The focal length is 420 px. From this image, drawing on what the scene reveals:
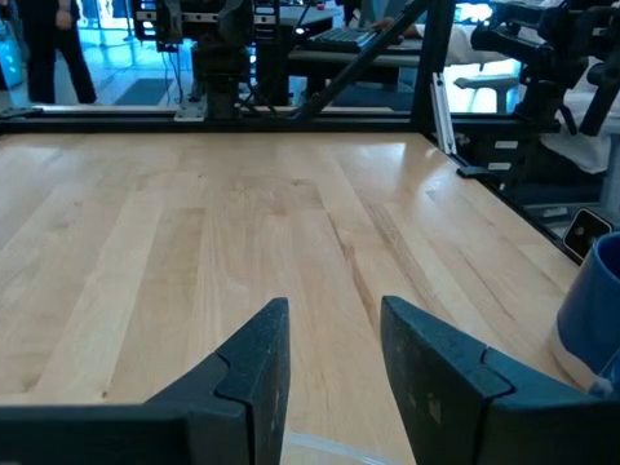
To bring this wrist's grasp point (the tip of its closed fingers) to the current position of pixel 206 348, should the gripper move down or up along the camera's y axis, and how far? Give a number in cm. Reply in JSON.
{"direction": "down", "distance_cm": 6.3}

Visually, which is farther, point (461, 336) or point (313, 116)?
point (313, 116)

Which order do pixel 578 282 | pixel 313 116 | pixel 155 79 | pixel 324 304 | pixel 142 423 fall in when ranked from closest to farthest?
1. pixel 142 423
2. pixel 578 282
3. pixel 324 304
4. pixel 313 116
5. pixel 155 79

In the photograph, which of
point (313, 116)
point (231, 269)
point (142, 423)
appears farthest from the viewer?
point (313, 116)

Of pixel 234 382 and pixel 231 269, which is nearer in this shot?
pixel 234 382

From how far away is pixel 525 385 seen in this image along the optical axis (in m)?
0.063

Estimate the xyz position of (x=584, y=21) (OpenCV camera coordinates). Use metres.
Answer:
(0.395, -0.304, 0.615)

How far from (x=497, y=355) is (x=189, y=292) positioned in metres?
0.309

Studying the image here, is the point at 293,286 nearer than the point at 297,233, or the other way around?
the point at 293,286

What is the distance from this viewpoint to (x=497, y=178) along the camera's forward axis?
597 mm

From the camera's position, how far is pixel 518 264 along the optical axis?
16.31 inches

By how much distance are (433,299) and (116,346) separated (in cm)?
25.4

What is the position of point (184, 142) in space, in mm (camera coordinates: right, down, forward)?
(-204, -145, 667)

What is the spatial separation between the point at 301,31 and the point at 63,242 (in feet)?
3.435

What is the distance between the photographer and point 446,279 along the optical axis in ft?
1.268

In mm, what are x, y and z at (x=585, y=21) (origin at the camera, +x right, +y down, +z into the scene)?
(396, -304, 615)

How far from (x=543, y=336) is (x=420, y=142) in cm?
45.7

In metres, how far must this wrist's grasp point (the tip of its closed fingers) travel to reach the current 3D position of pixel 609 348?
0.233

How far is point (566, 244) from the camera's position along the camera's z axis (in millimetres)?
433

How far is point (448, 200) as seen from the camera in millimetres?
533

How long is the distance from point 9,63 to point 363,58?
16.454 feet

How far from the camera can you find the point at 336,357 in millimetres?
298

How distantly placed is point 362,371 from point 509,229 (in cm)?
28.3

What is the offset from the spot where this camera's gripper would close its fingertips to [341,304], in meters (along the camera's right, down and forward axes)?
(0.020, 0.039, 0.240)

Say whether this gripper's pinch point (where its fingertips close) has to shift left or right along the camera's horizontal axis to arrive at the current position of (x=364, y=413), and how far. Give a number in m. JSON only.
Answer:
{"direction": "right", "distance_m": 0.028}

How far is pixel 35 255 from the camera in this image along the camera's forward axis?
1.257 ft

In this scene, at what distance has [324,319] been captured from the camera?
0.331 m
